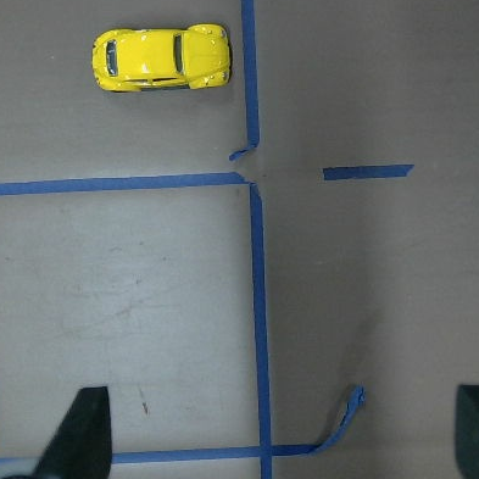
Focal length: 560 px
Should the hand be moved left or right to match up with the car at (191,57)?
left
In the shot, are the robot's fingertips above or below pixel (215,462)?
above
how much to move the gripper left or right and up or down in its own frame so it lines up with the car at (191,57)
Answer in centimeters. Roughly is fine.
5 centimeters to the left, 13 centimeters up
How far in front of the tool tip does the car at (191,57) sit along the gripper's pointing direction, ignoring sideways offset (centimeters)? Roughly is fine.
28 centimeters
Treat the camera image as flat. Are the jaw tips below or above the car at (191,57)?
below
